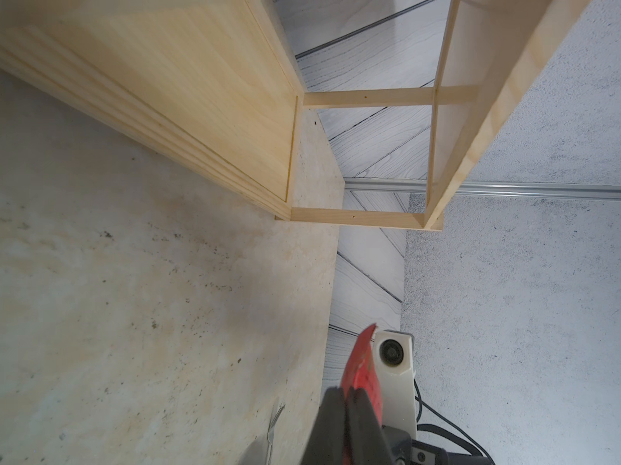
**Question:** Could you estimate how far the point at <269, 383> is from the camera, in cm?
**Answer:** 40.3 cm

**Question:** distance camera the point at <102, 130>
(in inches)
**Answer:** 6.7 in

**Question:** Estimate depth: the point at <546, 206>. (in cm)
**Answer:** 66.6 cm

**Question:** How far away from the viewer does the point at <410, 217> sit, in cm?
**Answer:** 32.3 cm

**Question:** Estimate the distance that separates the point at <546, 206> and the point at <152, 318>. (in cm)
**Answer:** 91.2 cm

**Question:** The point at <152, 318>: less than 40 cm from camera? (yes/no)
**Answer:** yes

